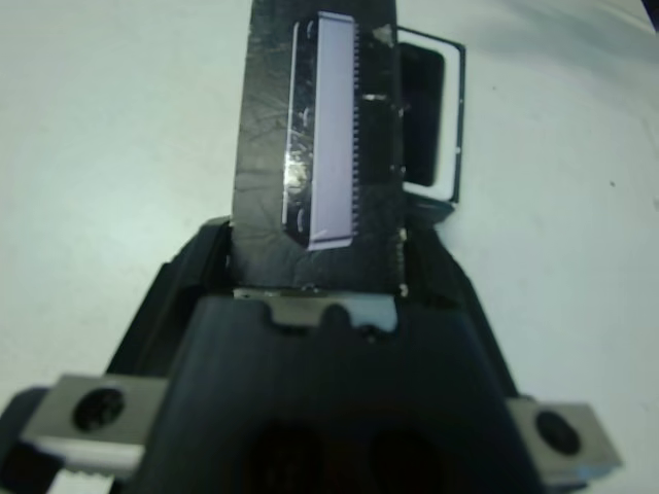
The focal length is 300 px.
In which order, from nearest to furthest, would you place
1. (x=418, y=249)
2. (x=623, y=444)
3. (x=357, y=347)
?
1. (x=357, y=347)
2. (x=418, y=249)
3. (x=623, y=444)

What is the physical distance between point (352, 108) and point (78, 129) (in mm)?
123

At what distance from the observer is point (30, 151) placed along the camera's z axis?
0.13 metres

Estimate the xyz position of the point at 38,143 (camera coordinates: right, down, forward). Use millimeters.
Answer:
(-119, -46, 129)

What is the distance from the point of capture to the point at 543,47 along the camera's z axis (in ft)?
0.68

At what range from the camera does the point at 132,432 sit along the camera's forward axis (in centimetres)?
4.5

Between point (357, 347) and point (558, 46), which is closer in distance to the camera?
point (357, 347)

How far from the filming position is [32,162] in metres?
0.12

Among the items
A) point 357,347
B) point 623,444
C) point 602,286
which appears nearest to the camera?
point 357,347

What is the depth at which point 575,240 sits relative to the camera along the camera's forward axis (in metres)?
0.15

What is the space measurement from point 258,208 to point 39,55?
0.515 ft

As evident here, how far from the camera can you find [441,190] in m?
0.12

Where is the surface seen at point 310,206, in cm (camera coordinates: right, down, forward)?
(-0.1, -1.3, 9.3)

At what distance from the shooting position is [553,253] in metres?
0.14

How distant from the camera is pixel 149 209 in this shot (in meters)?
0.12

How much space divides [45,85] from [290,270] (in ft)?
0.51

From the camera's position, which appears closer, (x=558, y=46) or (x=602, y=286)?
(x=602, y=286)

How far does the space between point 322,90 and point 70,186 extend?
4.28 inches

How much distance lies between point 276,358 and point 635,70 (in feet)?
1.13

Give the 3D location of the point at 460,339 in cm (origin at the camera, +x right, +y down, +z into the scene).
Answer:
(2.6, 1.6, 5.5)

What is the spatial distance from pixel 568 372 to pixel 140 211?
18.9cm

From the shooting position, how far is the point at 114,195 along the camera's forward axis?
125 millimetres
